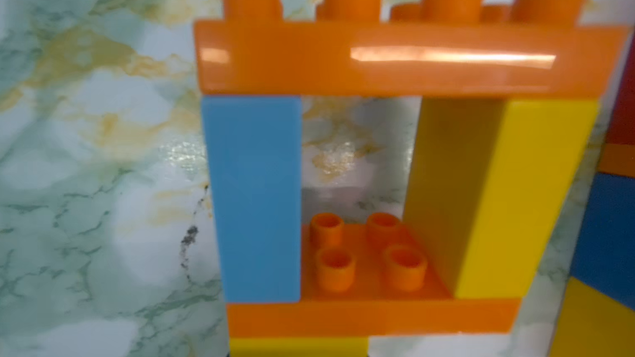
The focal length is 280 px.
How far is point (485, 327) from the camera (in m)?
0.063
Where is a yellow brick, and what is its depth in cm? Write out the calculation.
Location: (497, 153)
Opposite edges: (479, 298), (510, 101)
Apparent size = sqrt((510 - 479)^2 + (298 - 101)^2) = 199 px
True size: about 3.8 cm
Depth = focal length * true size / apparent size = 280 * 3.8 / 199 = 5.3 cm
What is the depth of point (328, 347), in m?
0.065
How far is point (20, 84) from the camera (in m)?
0.090
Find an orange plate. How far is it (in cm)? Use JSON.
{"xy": [372, 310], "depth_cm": 6.0}
